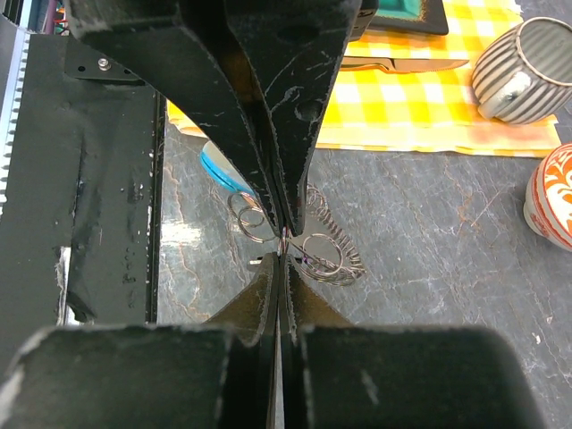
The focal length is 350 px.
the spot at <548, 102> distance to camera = 0.346 meters
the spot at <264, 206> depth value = 0.136 meters
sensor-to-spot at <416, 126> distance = 0.375 meters
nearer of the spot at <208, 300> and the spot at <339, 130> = the spot at <208, 300>
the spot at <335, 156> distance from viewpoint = 0.352 meters
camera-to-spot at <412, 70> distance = 0.399 meters
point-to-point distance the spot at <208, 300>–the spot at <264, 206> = 0.178 meters
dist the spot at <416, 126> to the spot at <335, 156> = 0.100 meters
